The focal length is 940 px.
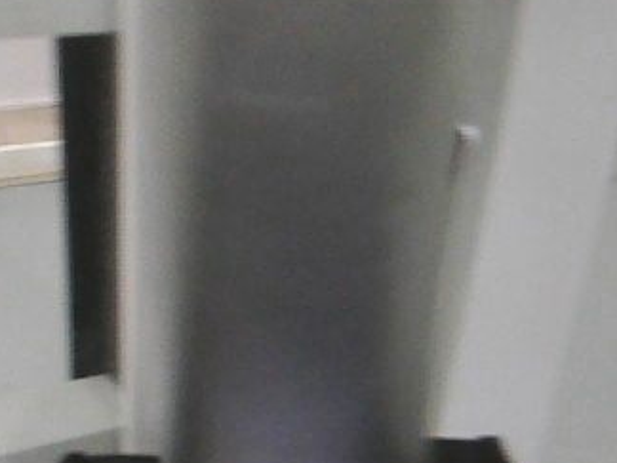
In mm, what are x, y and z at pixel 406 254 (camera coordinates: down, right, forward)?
(2, 10, 92)

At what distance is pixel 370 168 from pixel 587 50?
0.118m

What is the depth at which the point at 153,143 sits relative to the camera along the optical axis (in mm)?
90

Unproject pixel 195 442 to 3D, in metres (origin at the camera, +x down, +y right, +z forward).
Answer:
(0.022, -0.012, 0.097)

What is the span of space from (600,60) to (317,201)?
0.123 meters

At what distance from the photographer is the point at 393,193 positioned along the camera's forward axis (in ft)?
0.292

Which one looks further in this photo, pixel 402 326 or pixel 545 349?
pixel 545 349

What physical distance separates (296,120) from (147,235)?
0.019m

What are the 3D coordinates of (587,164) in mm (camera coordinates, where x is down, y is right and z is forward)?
(-14, 58, 199)

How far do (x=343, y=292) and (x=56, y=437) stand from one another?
176 mm

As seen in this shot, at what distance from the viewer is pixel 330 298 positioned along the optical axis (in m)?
0.092

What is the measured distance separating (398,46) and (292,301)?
0.086ft

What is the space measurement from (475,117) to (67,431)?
13.5cm

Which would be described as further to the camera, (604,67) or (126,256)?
(604,67)

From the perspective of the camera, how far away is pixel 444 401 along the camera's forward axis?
226 millimetres

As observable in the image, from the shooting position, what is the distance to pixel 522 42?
18.9 cm

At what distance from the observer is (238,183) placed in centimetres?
8.7

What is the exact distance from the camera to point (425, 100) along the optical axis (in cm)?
8.7

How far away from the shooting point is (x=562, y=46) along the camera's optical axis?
7.47 inches

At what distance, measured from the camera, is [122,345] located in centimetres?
10.5
